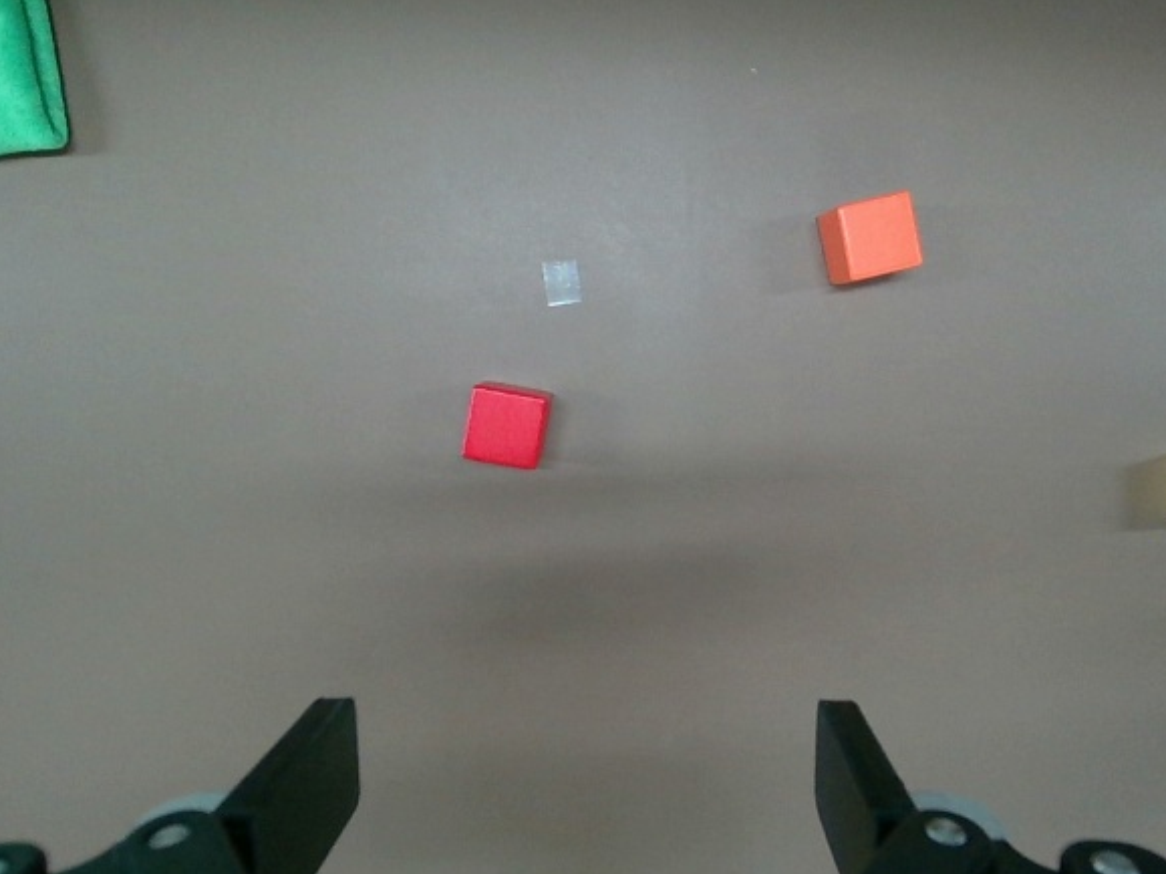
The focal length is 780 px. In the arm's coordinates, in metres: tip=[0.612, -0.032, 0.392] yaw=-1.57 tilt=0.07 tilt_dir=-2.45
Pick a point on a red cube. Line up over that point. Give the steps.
Red cube: pixel (508, 425)
Spot straight below the gripper: (601, 434)
Offset right in the image ≈ -0.059 m
Offset up in the image ≈ 0.014 m
Image right, in the arm's axes = (cos(yaw), sin(yaw)) = (cos(-1.57), sin(-1.57)) = (0.001, -1.000)
Image up, in the arm's axes = (-sin(yaw), cos(yaw)) = (1.000, 0.001)
Move = offset right × image right + offset up × image up = -0.059 × (0.001, -1.000) + 0.014 × (1.000, 0.001) = (0.014, 0.059) m
Target = tip + move = (0.612, -0.032) + (0.014, 0.059) = (0.626, 0.027) m
Length of the move = √(0.014² + 0.059²) = 0.061 m
Lined up before moving (within 0.02 m)? 0.061 ≥ 0.02, so no
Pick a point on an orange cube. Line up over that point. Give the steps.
Orange cube: pixel (870, 238)
Spot straight below the gripper: (601, 434)
Offset right in the image ≈ 0.179 m
Offset up in the image ≈ 0.131 m
Image right, in the arm's axes = (cos(yaw), sin(yaw)) = (cos(-1.57), sin(-1.57)) = (0.001, -1.000)
Image up, in the arm's axes = (-sin(yaw), cos(yaw)) = (1.000, 0.001)
Move = offset right × image right + offset up × image up = 0.179 × (0.001, -1.000) + 0.131 × (1.000, 0.001) = (0.131, -0.179) m
Target = tip + move = (0.612, -0.032) + (0.131, -0.179) = (0.743, -0.211) m
Length of the move = √(0.131² + (-0.179)²) = 0.222 m
Lined up before moving (within 0.02 m)? 0.222 ≥ 0.02, so no
